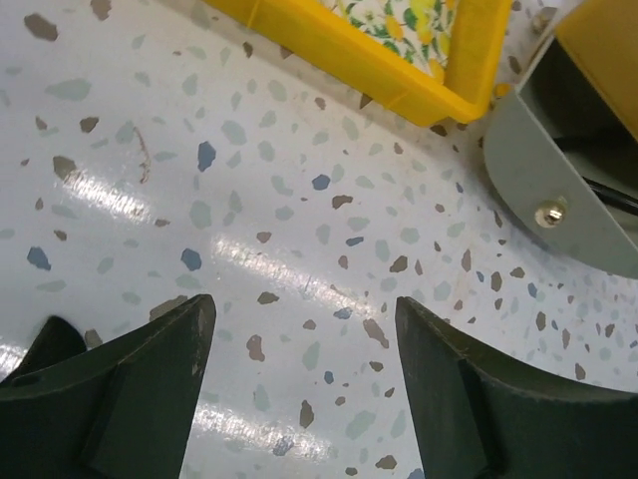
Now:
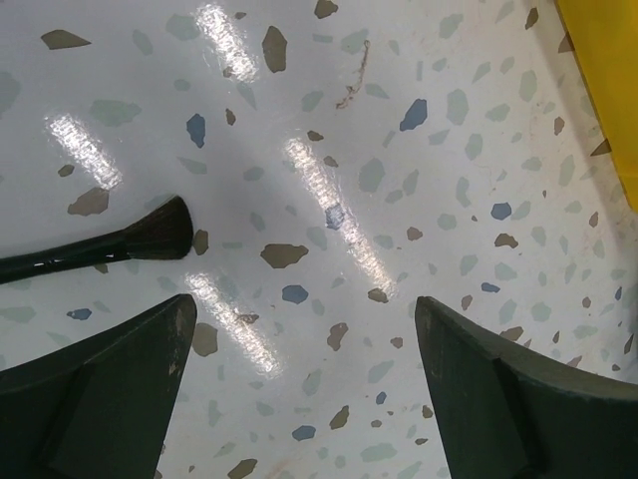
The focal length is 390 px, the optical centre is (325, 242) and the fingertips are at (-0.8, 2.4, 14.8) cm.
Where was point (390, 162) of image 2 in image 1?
[209, 197]
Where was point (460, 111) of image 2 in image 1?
[238, 134]
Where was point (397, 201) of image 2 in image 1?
[233, 220]
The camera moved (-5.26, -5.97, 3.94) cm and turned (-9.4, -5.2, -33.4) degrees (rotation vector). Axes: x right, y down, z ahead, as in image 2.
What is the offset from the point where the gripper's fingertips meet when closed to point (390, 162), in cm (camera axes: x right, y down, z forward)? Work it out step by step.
Same point in image 1: (209, 197)
Lens distortion: small
Without the rotation = (209, 197) rotated by (9.4, 5.2, 33.4) degrees = (304, 87)
Shift in x = 304 − 390 = -86 px
Pixels from centre = 304 − 325 = -21 px
Depth = (focal length × move right − pixels from centre × move ahead) / shift = (390 × (-5.26) − (-21) × 3.94) / (-86) = (-2051.4 − (-82.74)) / (-86) = -1968.66 / (-86) = 22.9 cm
Right of the camera = (x − centre x) × depth / focal length = (390 − 325) × 22.9 / 390 = 3.8 cm
Down from the camera = (y − centre y) × depth / focal length = (162 − 242) × 22.9 / 390 = -4.7 cm
From the fingertips = (right, down, depth) − fingertips = (3.8, -4.7, 22.9) − (-0.8, 2.4, 14.8) = (4.6, -7.1, 8.1) cm
Between the fingers? no
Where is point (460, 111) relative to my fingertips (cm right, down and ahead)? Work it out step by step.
Same point in image 1: (238, 134)
Lens distortion: small
Without the rotation = (238, 134) rotated by (9.4, 5.2, 33.4) degrees = (365, 43)
Shift in x = 365 − 460 = -95 px
Pixels from centre = 365 − 325 = 40 px
Depth = (focal length × move right − pixels from centre × move ahead) / shift = (390 × (-5.26) − 40 × 3.94) / (-95) = (-2051.4 − 157.6) / (-95) = -2209 / (-95) = 23.3 cm
Right of the camera = (x − centre x) × depth / focal length = (460 − 325) × 23.3 / 390 = 8.1 cm
Down from the camera = (y − centre y) × depth / focal length = (111 − 242) × 23.3 / 390 = -7.8 cm
From the fingertips = (right, down, depth) − fingertips = (8.1, -7.8, 23.3) − (-0.8, 2.4, 14.8) = (8.9, -10.2, 8.5) cm
Between the fingers? no
